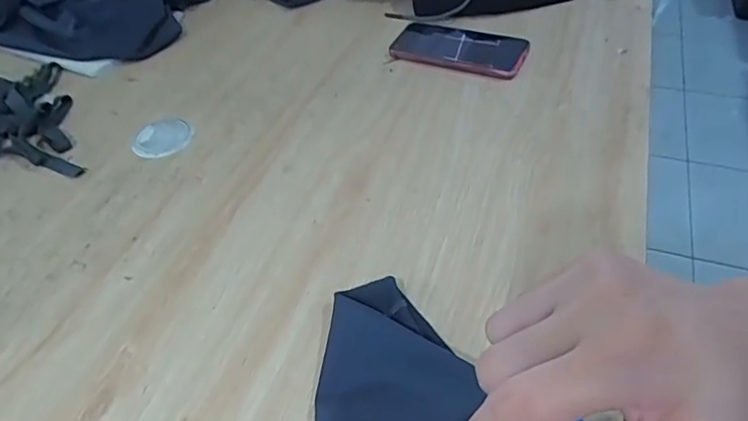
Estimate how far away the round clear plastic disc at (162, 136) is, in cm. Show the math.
Opposite edges: (131, 149), (192, 128)
Real span across the line of sight: about 7.2 cm
Apparent span = sqrt((192 - 131)^2 + (149 - 128)^2) = 65 px
Focal length: about 530 px
Distance from the camera = focal length * real span / apparent span = 530 * 7.2 / 65 = 58.7 cm
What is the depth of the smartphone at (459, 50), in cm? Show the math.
Opposite edges: (394, 40), (524, 61)
Real span across the line of sight: about 16.5 cm
Apparent span = sqrt((524 - 394)^2 + (61 - 40)^2) = 132 px
Distance from the camera = focal length * real span / apparent span = 530 * 16.5 / 132 = 66.2 cm
